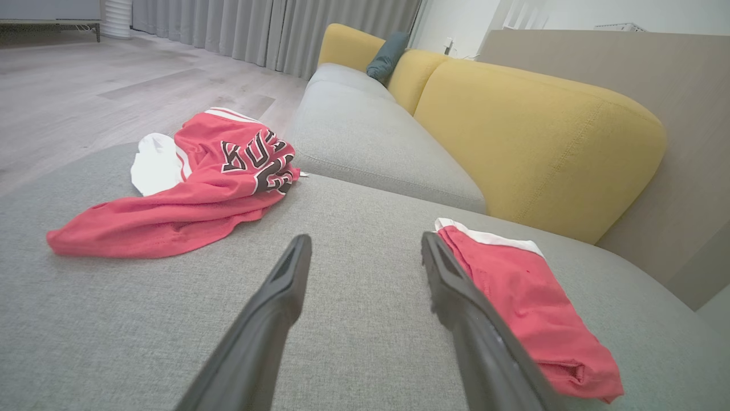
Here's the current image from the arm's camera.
From where this photo was taken, how far away is the spot at (173,47)?
1: 5.13 m 2: 2.76 m
2: 2.76 m
Need depth of the spot at (174,66) from the camera.
1: 0.59 m 2: 4.21 m 3: 1.14 m 4: 2.19 m
4: 2.19 m
Can you measure the spot at (428,48) to the spot at (539,96)?
1: 3.82 m 2: 2.17 m
2: 2.17 m
What's the z-distance of the spot at (539,96) from the camera?
1: 0.19 m 2: 1.46 m 3: 0.37 m 4: 0.74 m
4: 0.74 m
From this vantage point, how far off is the spot at (312,61)?
1: 2.04 m 2: 3.40 m
2: 3.40 m
